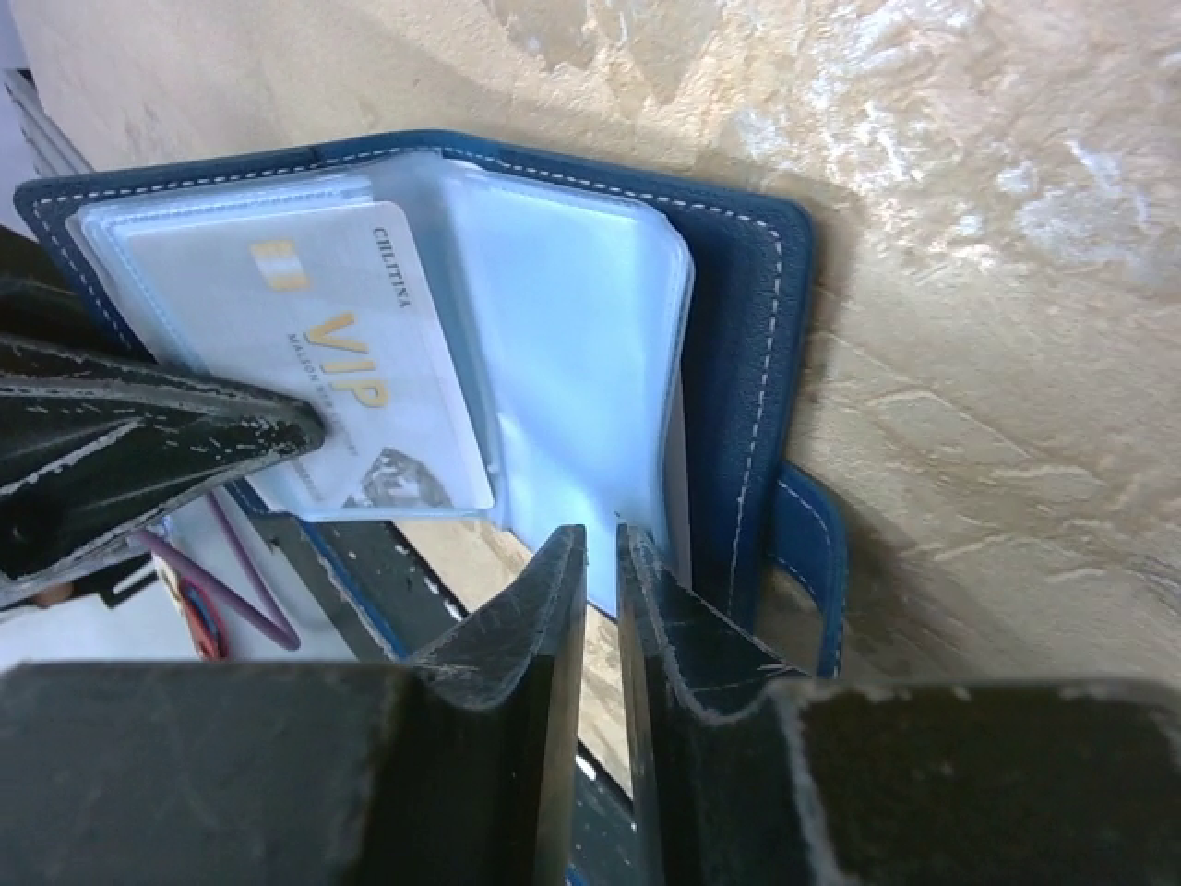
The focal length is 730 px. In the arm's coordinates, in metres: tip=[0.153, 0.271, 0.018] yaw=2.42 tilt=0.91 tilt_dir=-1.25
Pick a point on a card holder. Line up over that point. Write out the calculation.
Card holder: pixel (757, 508)
Spot straight below the gripper: (611, 535)
Gap right in the picture ≈ 0.034 m
Gap up in the picture ≈ 0.021 m
Picture right, in the arm's axes = (cos(yaw), sin(yaw)) = (cos(2.42), sin(2.42)) = (-0.751, 0.661)
Picture up, in the arm's axes = (-sin(yaw), cos(yaw)) = (-0.661, -0.751)
Move = gap right · picture right + gap up · picture up = 0.034 · (-0.751, 0.661) + 0.021 · (-0.661, -0.751) = (-0.039, 0.007) m
Target = tip + move = (0.153, 0.271) + (-0.039, 0.007) = (0.114, 0.278) m
Distance to move = √((-0.039)² + 0.007²) = 0.040 m
Lined up before the move (within 0.02 m)? 0.040 ≥ 0.02, so no
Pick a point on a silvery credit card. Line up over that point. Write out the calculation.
Silvery credit card: pixel (305, 303)
Spot straight below the gripper: (611, 535)
Gap right in the picture ≈ -0.052 m
Gap up in the picture ≈ 0.046 m
Picture right, in the arm's axes = (cos(yaw), sin(yaw)) = (cos(2.42), sin(2.42)) = (-0.751, 0.661)
Picture up, in the arm's axes = (-sin(yaw), cos(yaw)) = (-0.661, -0.751)
Move = gap right · picture right + gap up · picture up = -0.052 · (-0.751, 0.661) + 0.046 · (-0.661, -0.751) = (0.009, -0.069) m
Target = tip + move = (0.153, 0.271) + (0.009, -0.069) = (0.162, 0.202) m
Distance to move = √(0.009² + (-0.069)²) = 0.070 m
Lined up before the move (within 0.02 m)? 0.070 ≥ 0.02, so no
